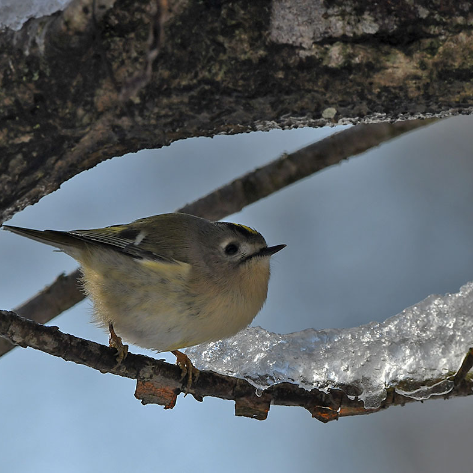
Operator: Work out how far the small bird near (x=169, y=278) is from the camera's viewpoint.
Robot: 10.3 inches
